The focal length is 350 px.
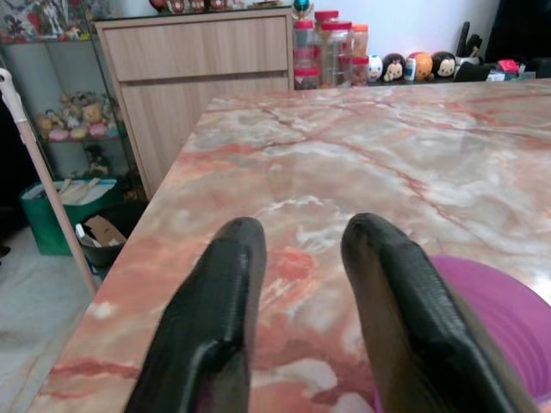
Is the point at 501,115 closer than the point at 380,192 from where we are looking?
No

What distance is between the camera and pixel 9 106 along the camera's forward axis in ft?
2.38

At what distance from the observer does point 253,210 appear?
38.6cm

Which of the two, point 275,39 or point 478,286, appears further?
point 275,39

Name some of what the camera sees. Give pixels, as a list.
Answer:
- purple plate (491, 318)

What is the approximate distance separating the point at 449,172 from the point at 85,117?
1524 mm

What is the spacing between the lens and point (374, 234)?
0.281 feet

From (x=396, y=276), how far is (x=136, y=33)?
120.1 cm

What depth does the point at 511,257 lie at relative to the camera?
0.30 metres

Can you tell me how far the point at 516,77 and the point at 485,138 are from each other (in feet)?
3.67

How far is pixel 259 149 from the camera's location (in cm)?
54.0

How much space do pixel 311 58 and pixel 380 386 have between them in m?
1.40

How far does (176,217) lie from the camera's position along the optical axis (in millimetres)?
379

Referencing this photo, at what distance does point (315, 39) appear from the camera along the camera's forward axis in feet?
4.43

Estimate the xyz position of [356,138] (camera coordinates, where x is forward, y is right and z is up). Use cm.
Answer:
(56.3, 12.5, 11.1)

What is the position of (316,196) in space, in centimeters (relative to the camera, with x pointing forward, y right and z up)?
(40.6, 4.3, 1.2)

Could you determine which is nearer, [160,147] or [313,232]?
[313,232]

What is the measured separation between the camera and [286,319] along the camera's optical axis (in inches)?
10.02
